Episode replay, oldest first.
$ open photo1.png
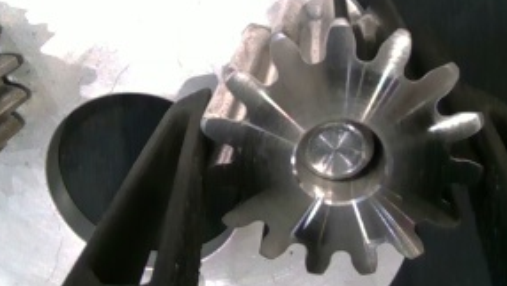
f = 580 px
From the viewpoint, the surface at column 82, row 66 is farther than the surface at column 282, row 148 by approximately 31 mm.
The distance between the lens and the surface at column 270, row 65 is 100 mm.
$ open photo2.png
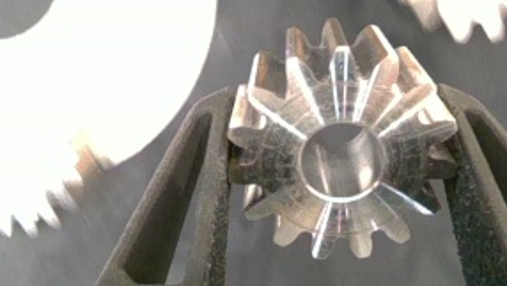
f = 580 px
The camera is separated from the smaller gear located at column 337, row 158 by 106 mm.
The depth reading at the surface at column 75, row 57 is 187 mm.
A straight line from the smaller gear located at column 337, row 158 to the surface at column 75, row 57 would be 112 mm long.
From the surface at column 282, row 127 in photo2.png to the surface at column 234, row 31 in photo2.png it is 92 mm.
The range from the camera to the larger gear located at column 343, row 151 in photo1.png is 99 mm.
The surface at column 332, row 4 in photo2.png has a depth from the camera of 180 mm.
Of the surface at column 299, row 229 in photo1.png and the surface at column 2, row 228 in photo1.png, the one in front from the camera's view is the surface at column 299, row 229 in photo1.png.
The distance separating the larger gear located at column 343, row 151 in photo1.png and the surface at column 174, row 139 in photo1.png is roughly 31 mm.
